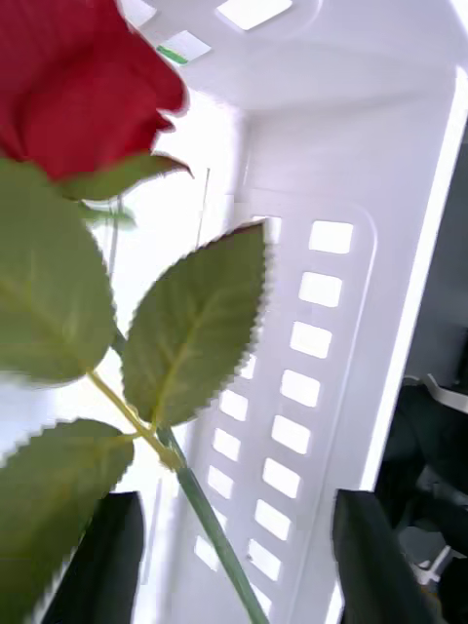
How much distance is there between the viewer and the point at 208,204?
209 mm

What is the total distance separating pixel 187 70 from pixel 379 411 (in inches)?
6.77

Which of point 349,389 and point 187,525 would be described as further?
point 187,525

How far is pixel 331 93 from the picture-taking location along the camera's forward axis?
16.5 centimetres

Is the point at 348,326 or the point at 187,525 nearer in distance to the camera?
the point at 348,326

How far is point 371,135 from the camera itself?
0.164 meters

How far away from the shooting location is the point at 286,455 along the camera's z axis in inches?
7.74

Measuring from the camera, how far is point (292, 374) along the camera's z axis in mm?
194

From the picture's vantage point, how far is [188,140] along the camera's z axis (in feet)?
0.631

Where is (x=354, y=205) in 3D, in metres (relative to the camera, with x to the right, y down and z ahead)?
(0.056, -0.048, 0.171)

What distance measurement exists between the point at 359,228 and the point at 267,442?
0.387ft

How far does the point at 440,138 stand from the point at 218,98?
0.353 feet

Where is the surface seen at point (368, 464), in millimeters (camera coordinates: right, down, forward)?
(62, 68, 170)

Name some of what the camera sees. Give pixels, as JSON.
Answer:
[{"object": "red rose", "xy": [67, 88]}]

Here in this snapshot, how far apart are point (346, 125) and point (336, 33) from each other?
4.7 cm

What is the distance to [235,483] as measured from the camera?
8.67 inches

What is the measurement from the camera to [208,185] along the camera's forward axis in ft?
0.676
